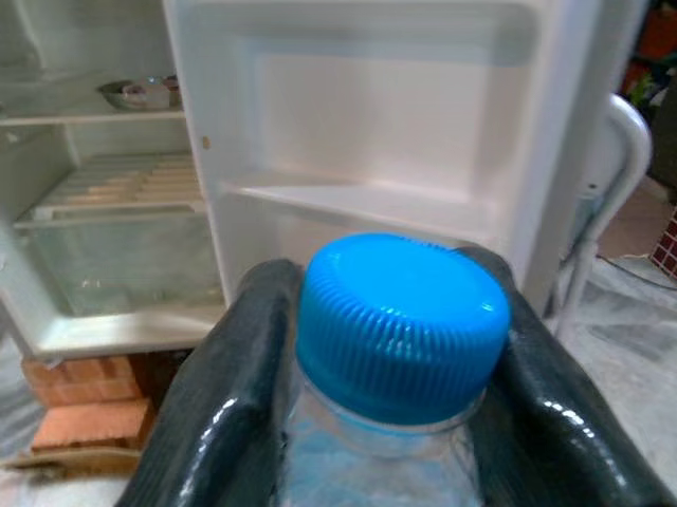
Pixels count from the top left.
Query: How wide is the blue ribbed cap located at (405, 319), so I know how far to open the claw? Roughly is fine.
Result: My estimate is 3 cm.
